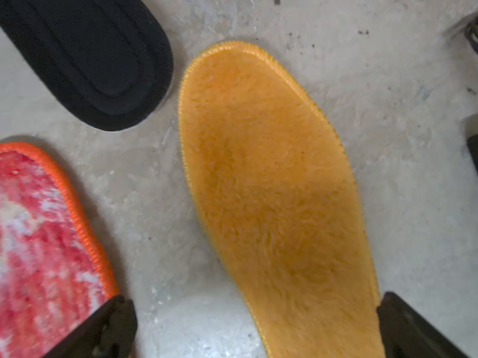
Looking at a see-through print of this image from behind, is the orange insole at column 272, row 185 to the right or left of the black insole at column 83, row 28?
Left
Suppose the orange insole at column 272, row 185 is centered in the frame; which way should the camera turn to center the black insole at column 83, row 28 instead, left or right?
Left
Rotating the picture 90 degrees counterclockwise, which would sit farther left, the orange insole at column 272, row 185 or the black insole at column 83, row 28?
The black insole
